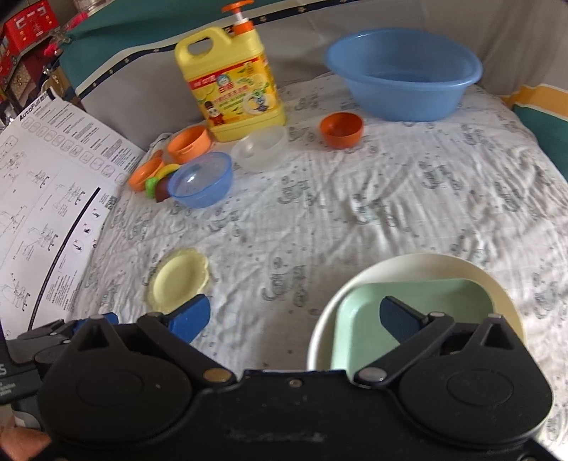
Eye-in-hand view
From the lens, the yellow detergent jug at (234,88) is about 15 inches away.
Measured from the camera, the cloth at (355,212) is 12 inches away.
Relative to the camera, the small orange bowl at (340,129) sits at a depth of 15 inches.
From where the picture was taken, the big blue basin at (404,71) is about 17 inches away.
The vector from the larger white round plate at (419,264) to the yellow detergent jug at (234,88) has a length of 15 inches.
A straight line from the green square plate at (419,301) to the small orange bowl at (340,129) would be 11 inches long.
